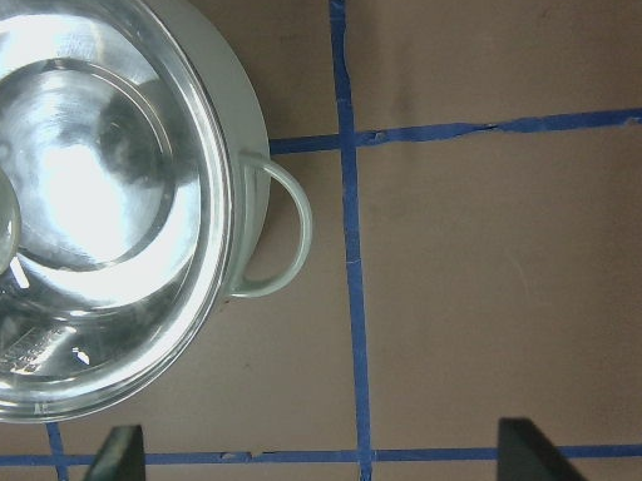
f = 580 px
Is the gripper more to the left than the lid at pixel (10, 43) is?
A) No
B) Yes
A

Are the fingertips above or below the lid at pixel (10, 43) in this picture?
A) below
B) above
A

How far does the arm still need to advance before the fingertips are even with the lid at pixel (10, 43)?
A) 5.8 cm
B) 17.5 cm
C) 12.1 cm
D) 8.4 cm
B

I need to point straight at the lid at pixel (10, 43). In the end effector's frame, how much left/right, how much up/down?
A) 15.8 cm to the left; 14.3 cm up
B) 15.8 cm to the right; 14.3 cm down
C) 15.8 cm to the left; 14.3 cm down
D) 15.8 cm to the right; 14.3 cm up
A

